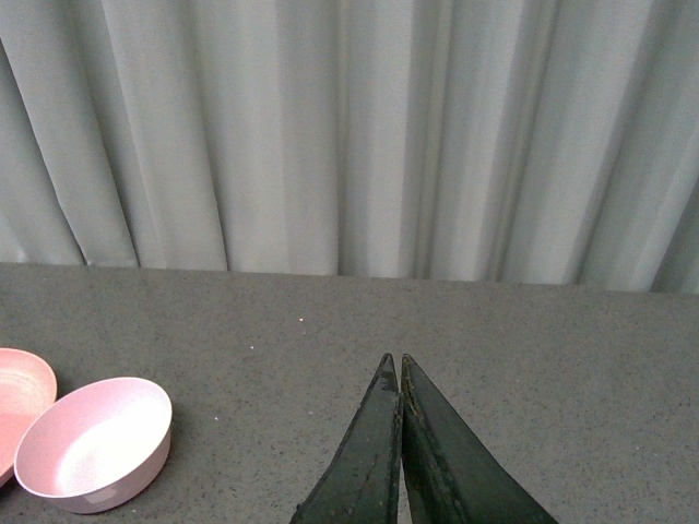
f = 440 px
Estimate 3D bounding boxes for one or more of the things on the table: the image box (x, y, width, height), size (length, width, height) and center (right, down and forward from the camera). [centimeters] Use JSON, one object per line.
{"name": "pink bowl", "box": [14, 378, 157, 135], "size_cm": [11.9, 11.6, 5.0], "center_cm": [-22.0, 16.8, 38.2]}

